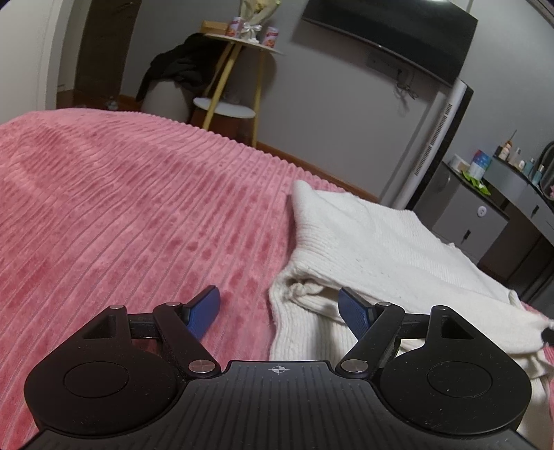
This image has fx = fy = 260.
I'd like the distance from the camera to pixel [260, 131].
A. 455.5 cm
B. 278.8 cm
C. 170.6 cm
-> C.
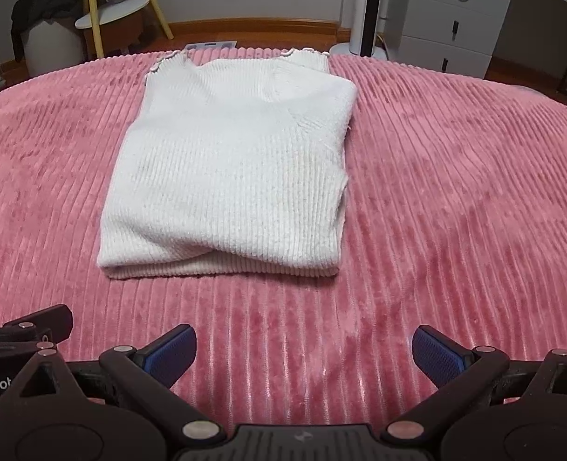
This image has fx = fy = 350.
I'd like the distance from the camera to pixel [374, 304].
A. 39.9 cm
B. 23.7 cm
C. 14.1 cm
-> B.
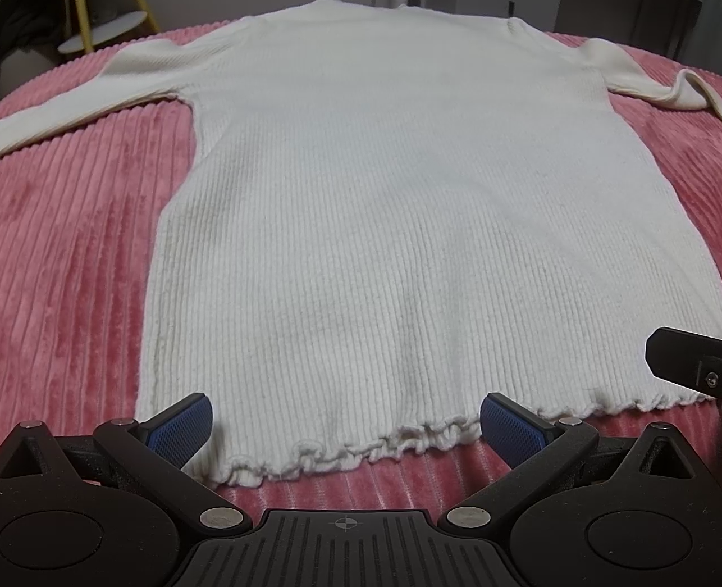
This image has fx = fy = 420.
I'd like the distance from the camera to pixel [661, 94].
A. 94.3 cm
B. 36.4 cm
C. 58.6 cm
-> B.
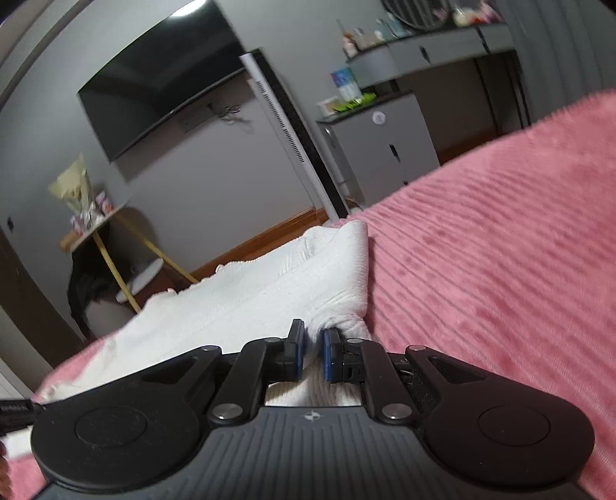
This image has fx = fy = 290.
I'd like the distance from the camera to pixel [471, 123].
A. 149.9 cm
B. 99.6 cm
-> A.
